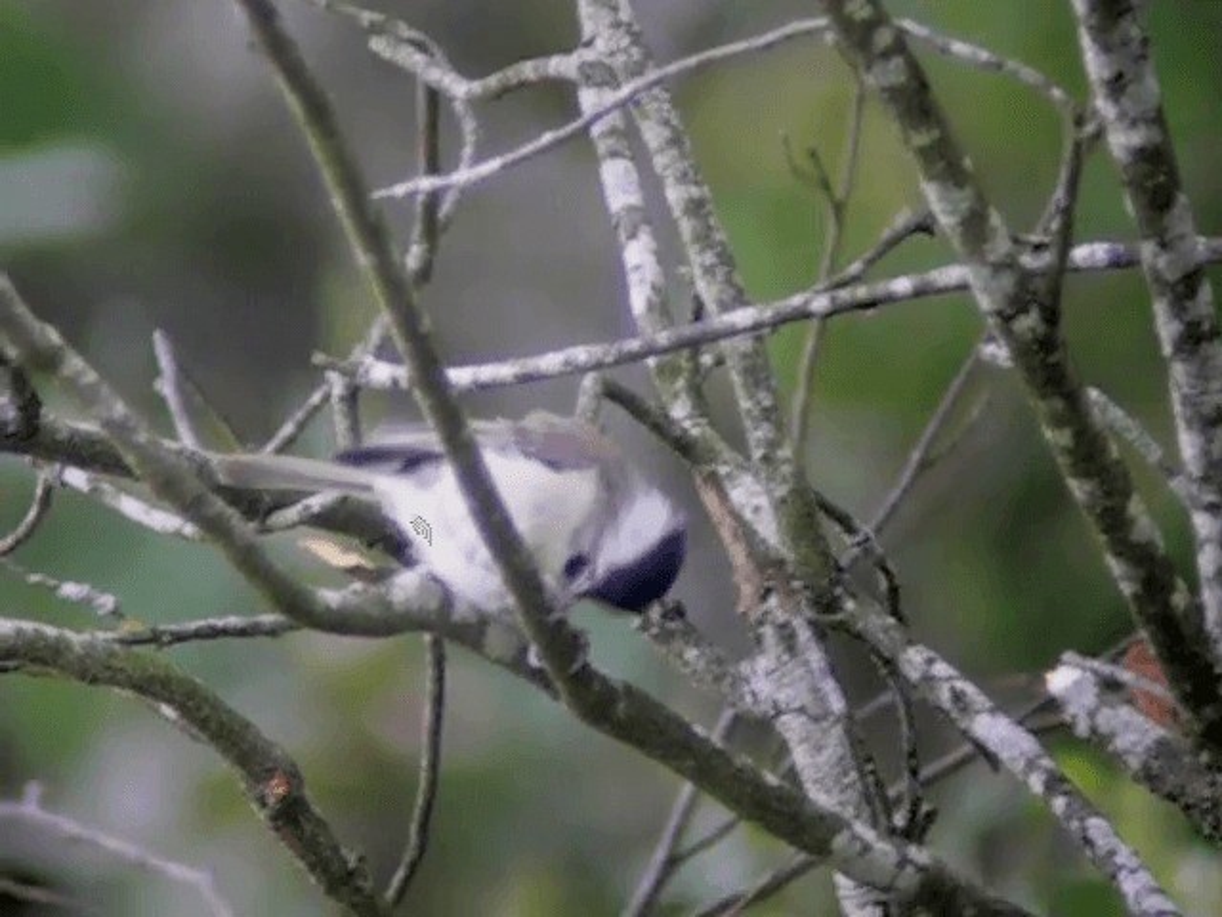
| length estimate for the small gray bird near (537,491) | 12.0 centimeters. |
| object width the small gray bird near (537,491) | 4.9 centimeters. |
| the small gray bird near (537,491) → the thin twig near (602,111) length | 16.0 centimeters. |
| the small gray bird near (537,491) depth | 71.4 centimeters. |
